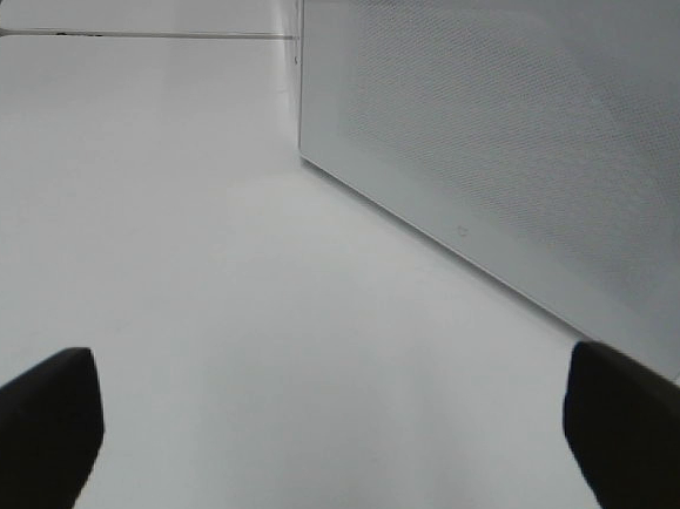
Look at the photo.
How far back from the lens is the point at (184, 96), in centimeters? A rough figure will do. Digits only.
61
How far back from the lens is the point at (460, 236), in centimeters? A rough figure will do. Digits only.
45
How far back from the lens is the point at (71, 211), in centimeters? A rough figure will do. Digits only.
49
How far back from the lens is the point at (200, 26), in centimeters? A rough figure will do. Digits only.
70
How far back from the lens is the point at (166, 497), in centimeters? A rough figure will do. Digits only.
35
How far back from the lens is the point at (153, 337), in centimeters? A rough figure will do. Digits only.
42
